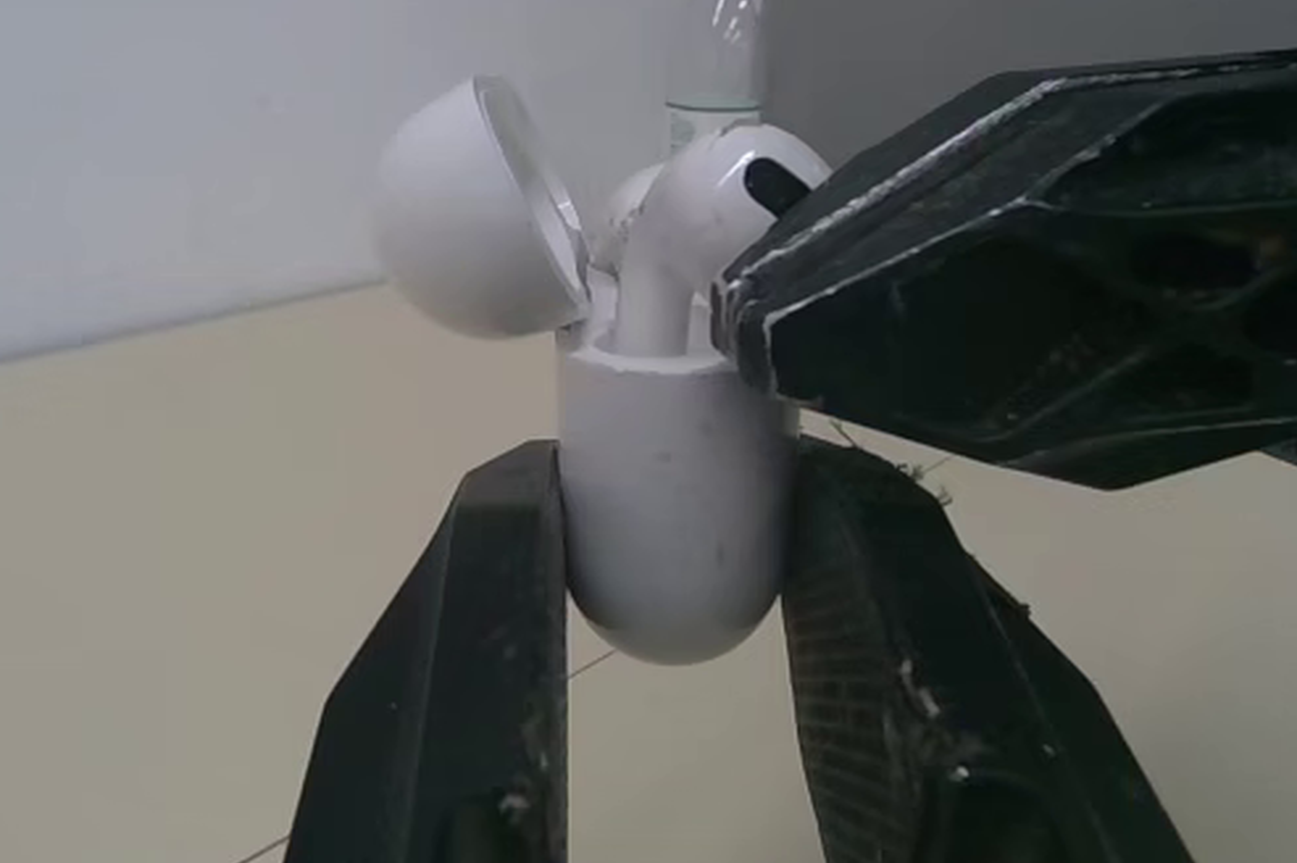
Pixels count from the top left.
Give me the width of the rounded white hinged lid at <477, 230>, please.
around 0.016 m
